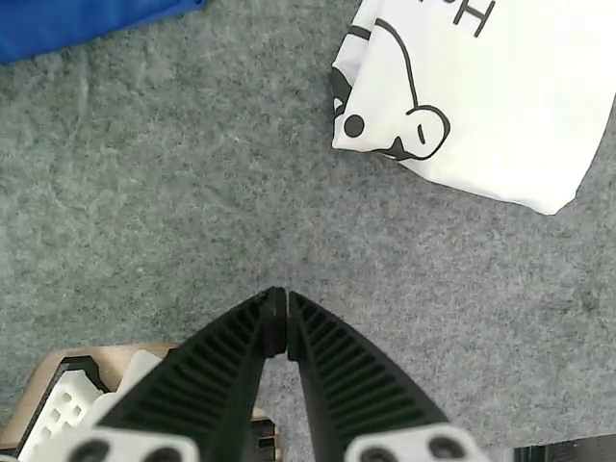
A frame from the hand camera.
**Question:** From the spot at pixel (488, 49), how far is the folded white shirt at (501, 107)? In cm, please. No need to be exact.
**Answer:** roughly 3 centimeters

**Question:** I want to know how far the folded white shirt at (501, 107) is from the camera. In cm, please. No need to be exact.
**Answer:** Roughly 22 centimeters.

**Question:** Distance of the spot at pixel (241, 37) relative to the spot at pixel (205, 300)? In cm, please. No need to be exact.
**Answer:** Around 14 centimeters.

